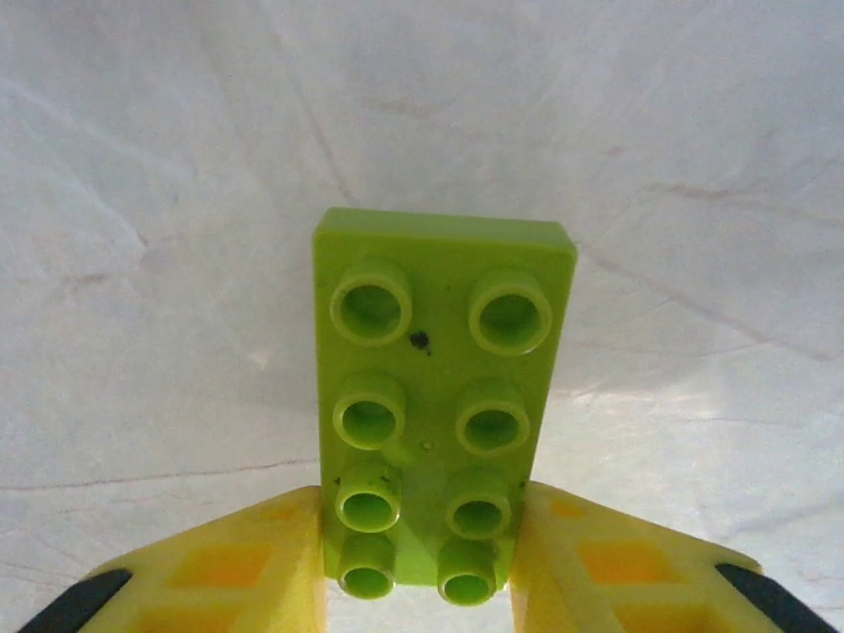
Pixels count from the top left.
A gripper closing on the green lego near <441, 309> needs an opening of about 0.03 meters.
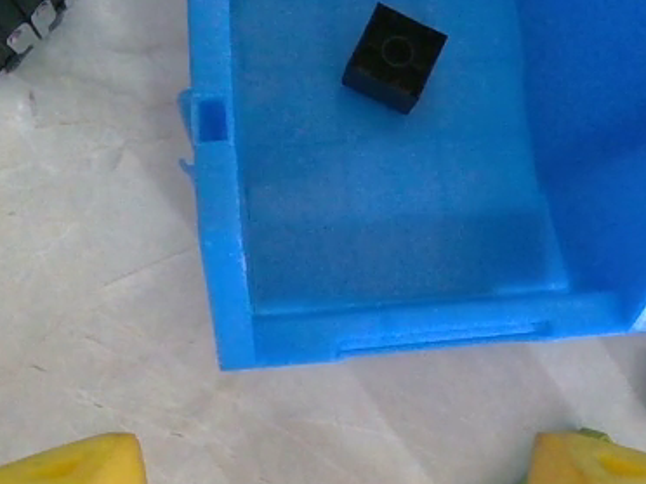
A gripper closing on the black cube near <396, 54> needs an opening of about 0.03 meters.
